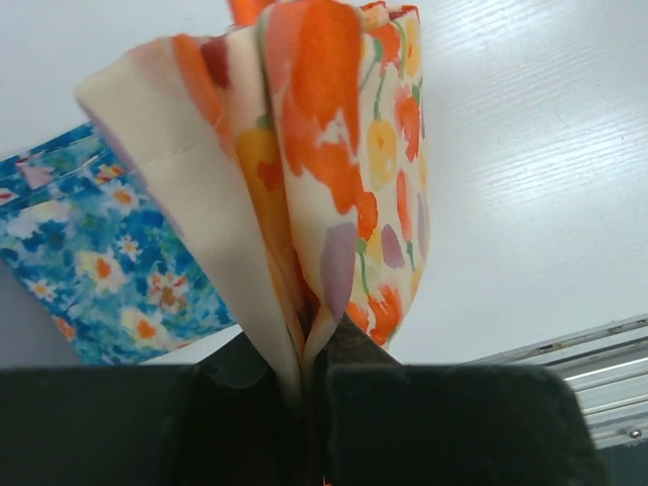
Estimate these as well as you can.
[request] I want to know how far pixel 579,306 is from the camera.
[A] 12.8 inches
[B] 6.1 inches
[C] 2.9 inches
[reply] A
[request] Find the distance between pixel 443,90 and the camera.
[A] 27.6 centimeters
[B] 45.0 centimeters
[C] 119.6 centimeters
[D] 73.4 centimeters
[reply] A
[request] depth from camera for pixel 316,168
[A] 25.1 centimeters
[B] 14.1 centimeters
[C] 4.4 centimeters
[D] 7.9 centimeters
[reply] D
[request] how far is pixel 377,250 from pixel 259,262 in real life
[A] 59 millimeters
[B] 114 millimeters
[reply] B
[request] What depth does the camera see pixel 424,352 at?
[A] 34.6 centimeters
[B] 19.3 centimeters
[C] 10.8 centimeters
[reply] A
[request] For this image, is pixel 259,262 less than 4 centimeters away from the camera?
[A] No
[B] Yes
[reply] A
